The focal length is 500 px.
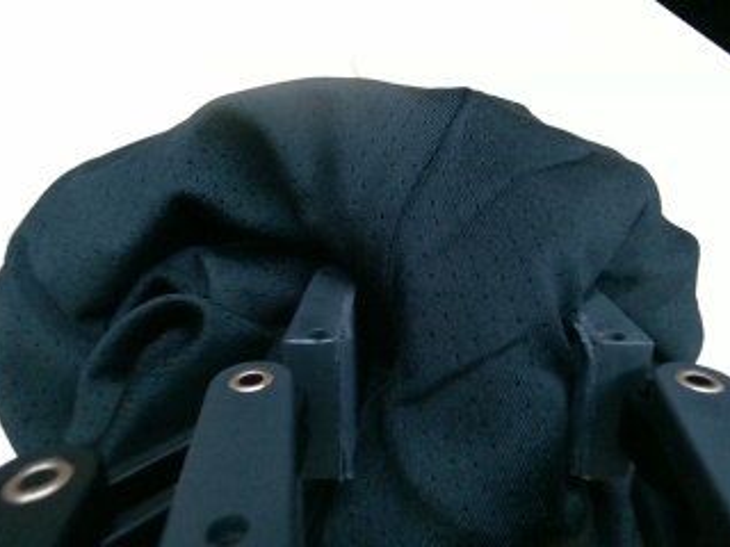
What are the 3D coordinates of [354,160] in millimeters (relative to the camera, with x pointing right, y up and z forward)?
(-2, 21, 93)

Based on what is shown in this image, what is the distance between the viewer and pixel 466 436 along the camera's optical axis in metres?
0.08

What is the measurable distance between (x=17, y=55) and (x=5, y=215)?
8.6cm

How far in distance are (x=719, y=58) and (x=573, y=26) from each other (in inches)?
3.85

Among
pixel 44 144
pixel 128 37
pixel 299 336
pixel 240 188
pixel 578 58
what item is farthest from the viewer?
pixel 578 58

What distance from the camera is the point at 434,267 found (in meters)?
0.09

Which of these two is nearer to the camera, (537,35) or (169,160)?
(169,160)

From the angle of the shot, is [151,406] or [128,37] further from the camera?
[128,37]

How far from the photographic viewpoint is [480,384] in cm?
7.9

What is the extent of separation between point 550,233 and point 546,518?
4.7 centimetres

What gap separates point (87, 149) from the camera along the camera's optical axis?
187mm

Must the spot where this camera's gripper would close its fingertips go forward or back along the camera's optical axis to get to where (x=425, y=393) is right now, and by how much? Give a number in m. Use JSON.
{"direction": "back", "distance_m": 0.032}

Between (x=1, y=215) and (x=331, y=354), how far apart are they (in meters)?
0.15

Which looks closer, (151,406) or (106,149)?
(151,406)

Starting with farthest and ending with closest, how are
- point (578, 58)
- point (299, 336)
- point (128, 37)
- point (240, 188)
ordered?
point (578, 58)
point (128, 37)
point (240, 188)
point (299, 336)

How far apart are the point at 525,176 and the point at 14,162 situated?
176 mm

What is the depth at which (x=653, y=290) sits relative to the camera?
0.10m

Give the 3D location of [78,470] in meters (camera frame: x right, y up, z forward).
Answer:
(-0.032, -0.022, 0.057)

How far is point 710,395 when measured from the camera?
6.4 centimetres

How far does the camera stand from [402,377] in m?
0.08

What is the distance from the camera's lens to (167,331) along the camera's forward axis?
9.5 cm

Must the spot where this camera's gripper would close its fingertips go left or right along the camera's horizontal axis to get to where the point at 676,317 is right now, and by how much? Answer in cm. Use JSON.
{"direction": "right", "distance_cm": 4.9}

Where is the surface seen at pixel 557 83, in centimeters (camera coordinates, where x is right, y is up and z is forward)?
(10.2, 10.1, 25.4)

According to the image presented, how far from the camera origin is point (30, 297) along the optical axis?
0.10m

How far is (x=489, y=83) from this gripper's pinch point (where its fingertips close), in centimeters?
17.5

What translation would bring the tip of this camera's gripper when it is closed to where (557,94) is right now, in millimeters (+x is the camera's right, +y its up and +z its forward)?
(83, 100, 137)
